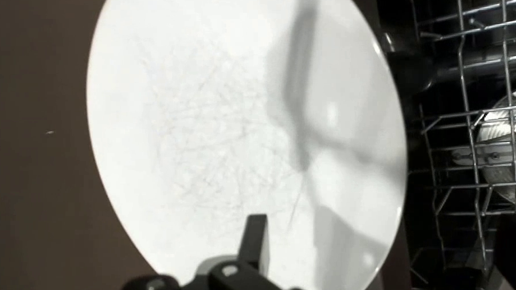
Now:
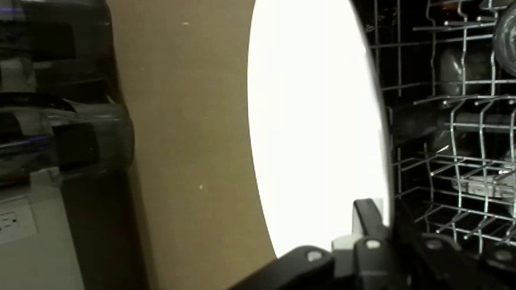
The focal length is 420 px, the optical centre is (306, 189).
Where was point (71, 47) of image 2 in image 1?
out of view
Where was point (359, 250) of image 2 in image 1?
on the gripper
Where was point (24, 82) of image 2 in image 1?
out of view
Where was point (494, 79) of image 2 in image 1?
[508, 0]
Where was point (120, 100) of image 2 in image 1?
out of view
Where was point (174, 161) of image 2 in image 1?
[37, 184]
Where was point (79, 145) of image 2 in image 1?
out of view
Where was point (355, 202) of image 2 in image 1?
moved
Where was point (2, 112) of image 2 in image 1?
out of view
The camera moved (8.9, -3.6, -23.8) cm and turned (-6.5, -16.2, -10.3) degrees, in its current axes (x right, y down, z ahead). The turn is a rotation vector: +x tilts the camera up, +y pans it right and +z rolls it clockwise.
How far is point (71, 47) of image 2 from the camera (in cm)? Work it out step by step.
Match in image 1: out of view, so can't triangulate
Depth by eye: about 68.9 cm
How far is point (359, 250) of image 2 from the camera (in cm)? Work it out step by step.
Match in image 1: it moves with the camera, so can't triangulate
Depth by eye: about 12.5 cm
